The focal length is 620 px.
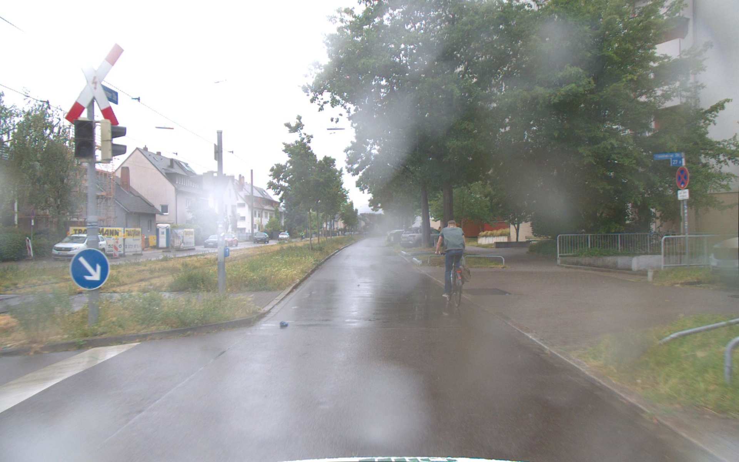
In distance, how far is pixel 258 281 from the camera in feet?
53.8

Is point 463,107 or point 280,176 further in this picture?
point 280,176

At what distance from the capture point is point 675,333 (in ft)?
24.3

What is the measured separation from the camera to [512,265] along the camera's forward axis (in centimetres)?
2571

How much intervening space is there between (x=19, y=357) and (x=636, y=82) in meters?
24.7

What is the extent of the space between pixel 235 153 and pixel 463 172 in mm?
19677

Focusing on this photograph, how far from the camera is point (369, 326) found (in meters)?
9.79

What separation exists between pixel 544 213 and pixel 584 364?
24.3 metres

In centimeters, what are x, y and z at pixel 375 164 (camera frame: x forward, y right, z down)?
(4164, -2, -399)

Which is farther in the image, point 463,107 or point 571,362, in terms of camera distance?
point 463,107

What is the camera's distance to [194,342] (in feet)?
30.4

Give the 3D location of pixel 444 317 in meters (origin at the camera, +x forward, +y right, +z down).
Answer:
(12.04, 1.33, 1.67)

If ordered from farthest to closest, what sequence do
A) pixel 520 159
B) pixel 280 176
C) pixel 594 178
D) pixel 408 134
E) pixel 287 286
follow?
pixel 280 176 > pixel 520 159 > pixel 408 134 > pixel 594 178 > pixel 287 286

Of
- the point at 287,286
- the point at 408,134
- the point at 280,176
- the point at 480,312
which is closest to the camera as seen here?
the point at 480,312

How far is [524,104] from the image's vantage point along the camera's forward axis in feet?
81.6

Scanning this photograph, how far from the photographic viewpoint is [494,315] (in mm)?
11208

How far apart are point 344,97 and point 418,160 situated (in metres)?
5.43

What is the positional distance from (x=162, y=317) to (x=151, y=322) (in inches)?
6.7

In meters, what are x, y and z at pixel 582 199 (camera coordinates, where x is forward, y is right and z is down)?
(26.10, 8.70, -1.12)

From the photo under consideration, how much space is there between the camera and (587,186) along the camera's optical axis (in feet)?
85.6

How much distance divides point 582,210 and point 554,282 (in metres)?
9.55

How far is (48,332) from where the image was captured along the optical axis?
8.35 metres

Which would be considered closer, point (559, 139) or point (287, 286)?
point (287, 286)
